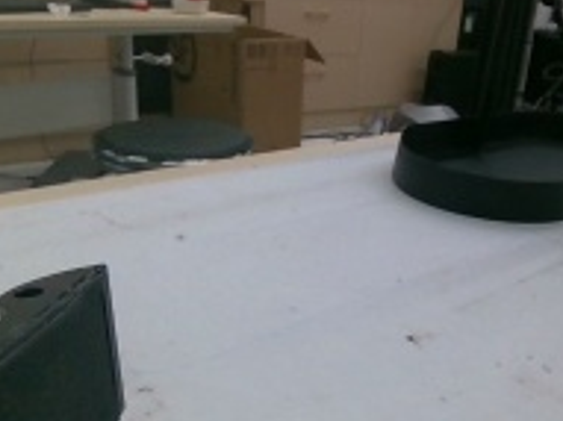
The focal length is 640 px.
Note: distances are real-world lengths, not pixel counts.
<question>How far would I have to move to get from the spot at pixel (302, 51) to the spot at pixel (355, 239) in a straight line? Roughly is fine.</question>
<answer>Approx. 216 centimeters.</answer>
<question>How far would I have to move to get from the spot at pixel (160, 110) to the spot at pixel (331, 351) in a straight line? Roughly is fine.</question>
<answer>Approx. 248 centimeters.</answer>
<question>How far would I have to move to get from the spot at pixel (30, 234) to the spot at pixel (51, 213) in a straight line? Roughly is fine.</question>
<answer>Approx. 3 centimeters.</answer>
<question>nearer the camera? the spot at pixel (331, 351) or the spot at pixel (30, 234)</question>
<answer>The spot at pixel (331, 351).</answer>
